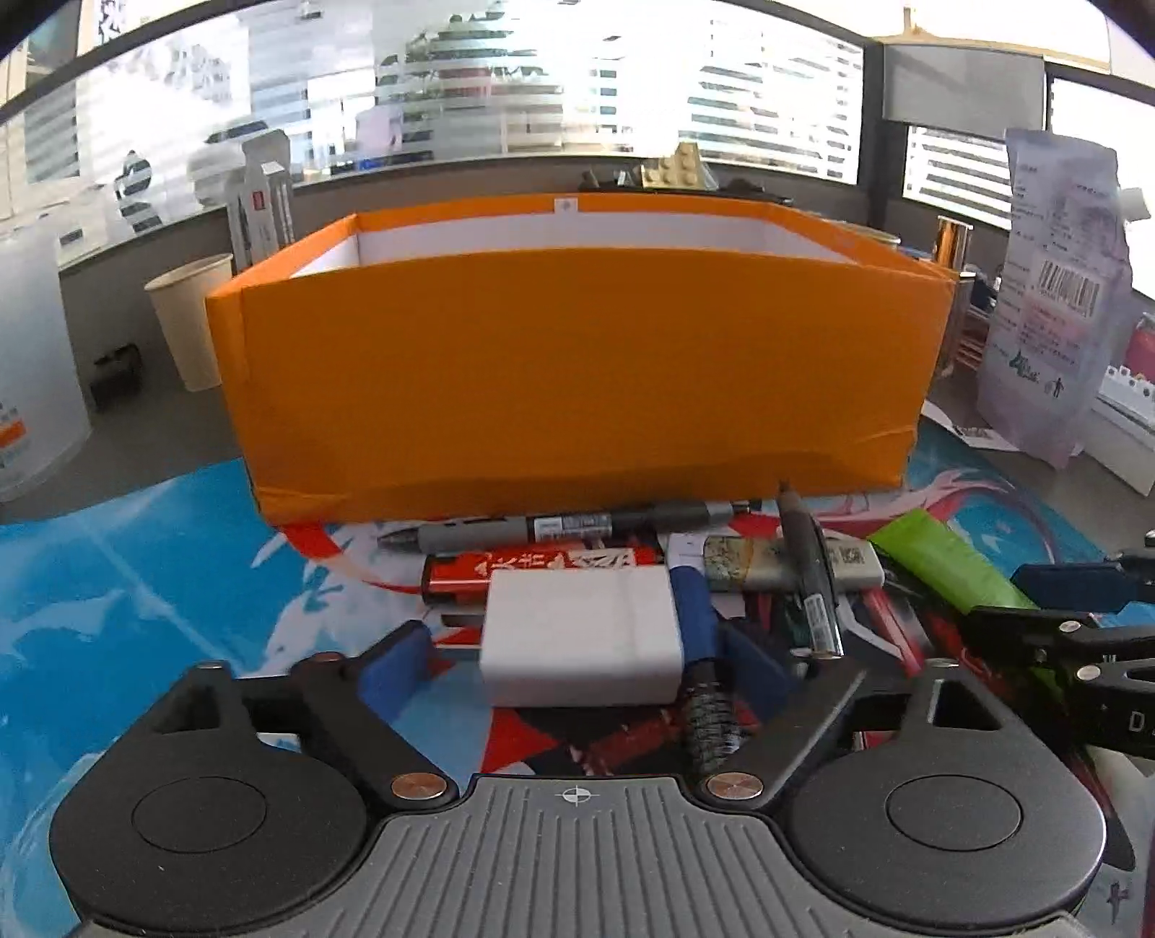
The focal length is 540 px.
Between the white block at (563, 636) and the tan paper cup, the one more in the foreground is the white block.
The white block at (563, 636) is roughly two inches across.
The distance between the lens and the orange box at (599, 350) is seven inches.
